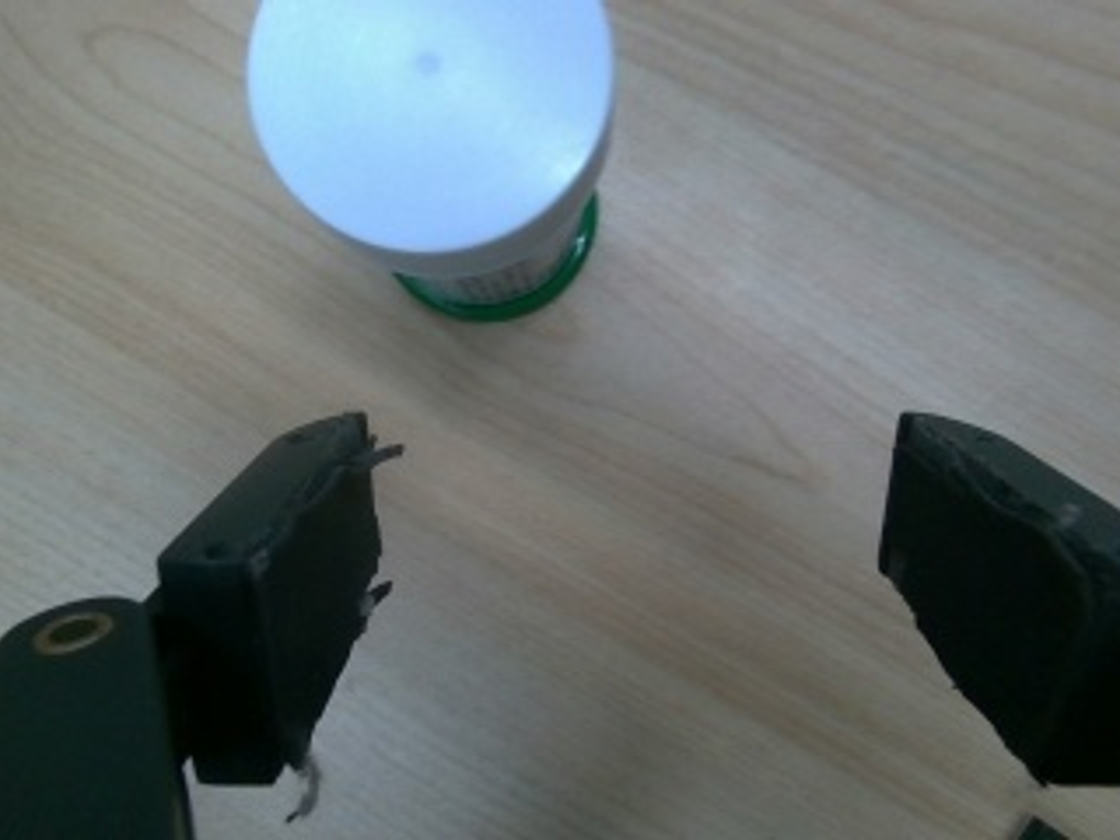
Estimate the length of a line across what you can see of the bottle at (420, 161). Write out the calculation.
Actual size ≈ 3.6 cm
Endpoints: (271, 161), (603, 161)
Size in pixels = 603 - 271 = 332 px
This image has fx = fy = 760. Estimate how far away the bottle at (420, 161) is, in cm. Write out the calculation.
Distance from the camera = focal length * actual size / size in pixels = 760 * 3.6 / 332 = 8.2 cm
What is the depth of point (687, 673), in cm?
13.4
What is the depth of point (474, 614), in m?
0.135
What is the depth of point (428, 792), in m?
0.135
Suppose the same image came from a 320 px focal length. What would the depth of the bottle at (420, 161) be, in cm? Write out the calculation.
Distance from the camera = focal length * actual size / size in pixels = 320 * 3.6 / 332 = 3.5 cm
